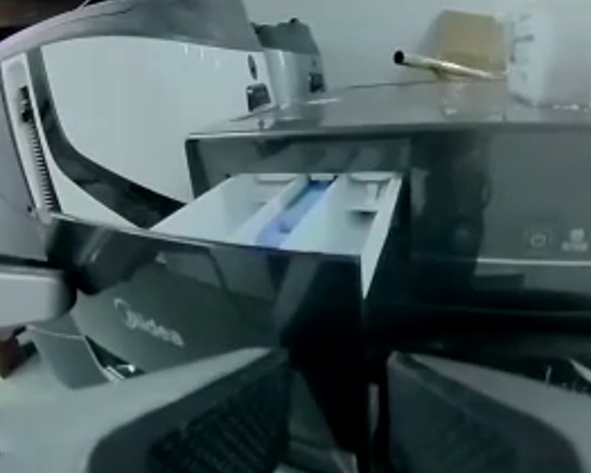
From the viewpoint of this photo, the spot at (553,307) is 200 mm away.
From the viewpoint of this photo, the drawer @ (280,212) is 213 mm away.
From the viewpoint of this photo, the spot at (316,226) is 194 mm away.
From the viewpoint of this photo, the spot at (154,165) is 515 mm away.
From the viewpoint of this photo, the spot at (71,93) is 463 mm away.
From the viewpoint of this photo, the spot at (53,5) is 1123 mm away.
